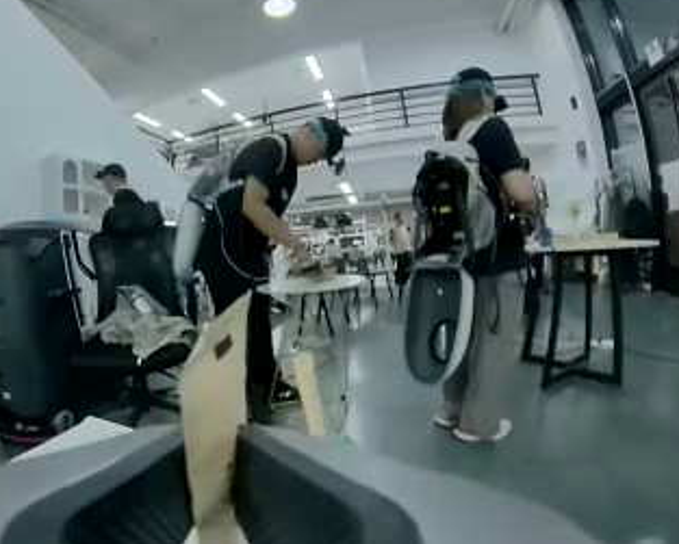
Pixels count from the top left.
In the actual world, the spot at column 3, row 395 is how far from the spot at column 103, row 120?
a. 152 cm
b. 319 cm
b. 319 cm
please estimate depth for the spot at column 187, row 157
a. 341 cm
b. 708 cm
b. 708 cm
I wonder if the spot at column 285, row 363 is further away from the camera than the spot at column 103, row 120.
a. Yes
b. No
b. No
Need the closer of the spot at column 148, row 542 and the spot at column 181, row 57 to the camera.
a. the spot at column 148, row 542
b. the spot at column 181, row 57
a. the spot at column 148, row 542
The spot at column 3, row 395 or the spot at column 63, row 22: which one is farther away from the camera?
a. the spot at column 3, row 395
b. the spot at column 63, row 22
b. the spot at column 63, row 22
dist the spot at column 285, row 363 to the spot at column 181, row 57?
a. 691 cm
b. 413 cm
a. 691 cm
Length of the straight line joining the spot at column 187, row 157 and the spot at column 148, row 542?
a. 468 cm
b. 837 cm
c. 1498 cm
b. 837 cm
